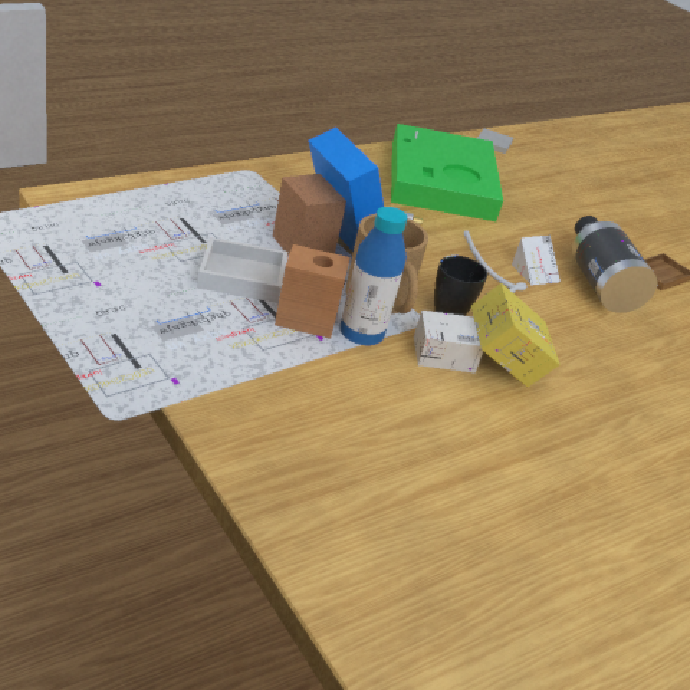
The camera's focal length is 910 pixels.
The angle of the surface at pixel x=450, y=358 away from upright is 0°.
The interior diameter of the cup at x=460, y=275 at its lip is 2 inches.
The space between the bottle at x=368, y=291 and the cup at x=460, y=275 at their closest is 3 inches.
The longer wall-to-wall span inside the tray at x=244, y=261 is 3 inches.
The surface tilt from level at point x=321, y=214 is 90°.
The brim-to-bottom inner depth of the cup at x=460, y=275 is 2 inches.
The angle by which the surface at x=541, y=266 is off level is 42°.
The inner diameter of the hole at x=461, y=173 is 2 inches.
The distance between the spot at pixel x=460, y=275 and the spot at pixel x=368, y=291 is 6 inches.
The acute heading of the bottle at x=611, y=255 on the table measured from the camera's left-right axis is 81°.
